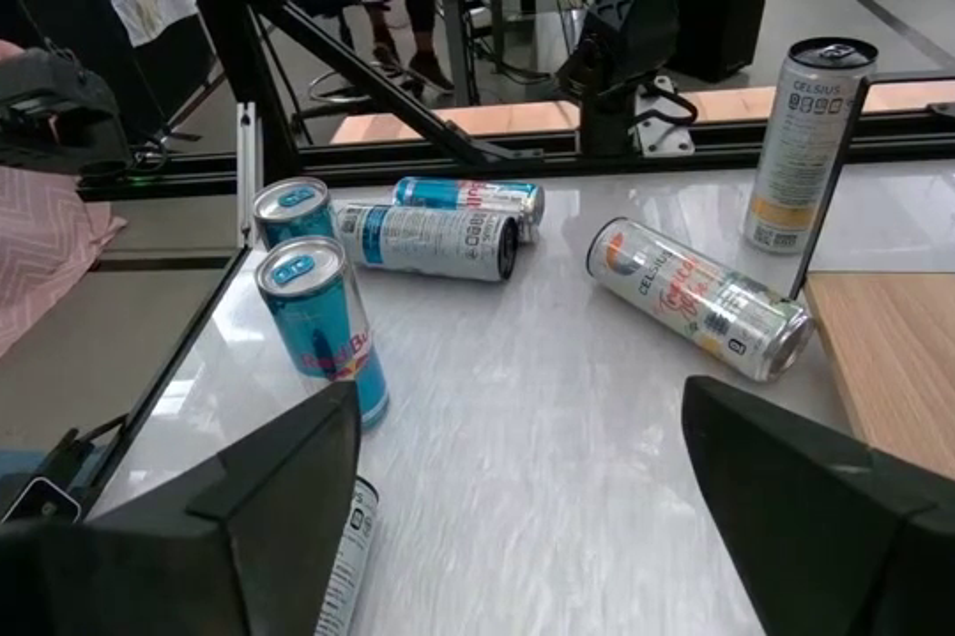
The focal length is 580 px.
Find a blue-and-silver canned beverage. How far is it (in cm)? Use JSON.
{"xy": [305, 274], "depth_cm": 31.8}
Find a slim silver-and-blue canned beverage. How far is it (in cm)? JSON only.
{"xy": [294, 202], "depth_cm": 37.6}
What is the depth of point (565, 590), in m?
0.31
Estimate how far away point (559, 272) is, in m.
0.50
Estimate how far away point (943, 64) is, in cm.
230.2
